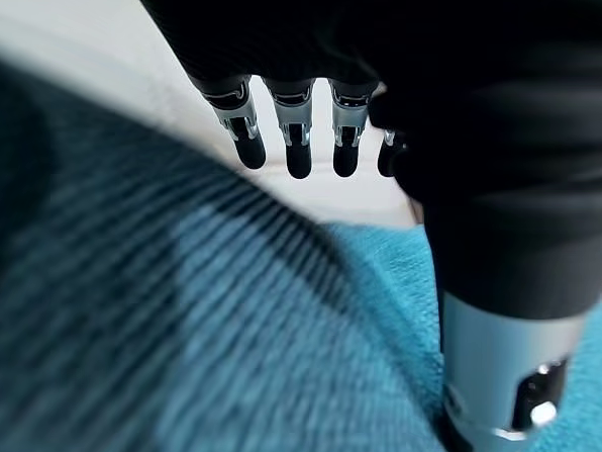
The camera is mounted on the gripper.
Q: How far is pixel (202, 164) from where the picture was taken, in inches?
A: Maybe 3.4 in.
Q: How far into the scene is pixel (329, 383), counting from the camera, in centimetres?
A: Its depth is about 7.0 cm.
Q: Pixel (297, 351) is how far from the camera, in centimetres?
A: 6.9 cm from the camera.
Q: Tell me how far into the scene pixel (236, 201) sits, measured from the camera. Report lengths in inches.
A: Estimated at 3.3 in.
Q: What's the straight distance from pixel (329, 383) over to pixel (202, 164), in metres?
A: My estimate is 0.064 m.
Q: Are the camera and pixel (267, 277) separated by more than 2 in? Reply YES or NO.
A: YES
